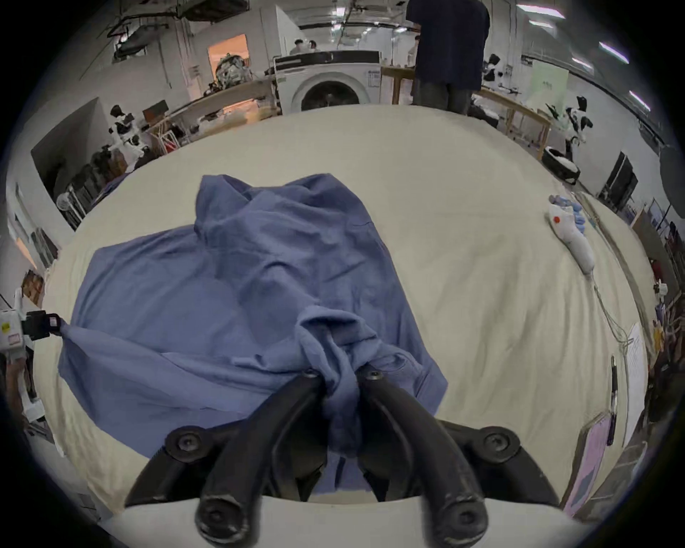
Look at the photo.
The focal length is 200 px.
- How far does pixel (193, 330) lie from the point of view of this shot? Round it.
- 15cm
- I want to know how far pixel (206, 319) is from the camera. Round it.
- 19cm
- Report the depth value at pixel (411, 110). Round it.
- 54cm
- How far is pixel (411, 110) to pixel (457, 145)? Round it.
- 34cm
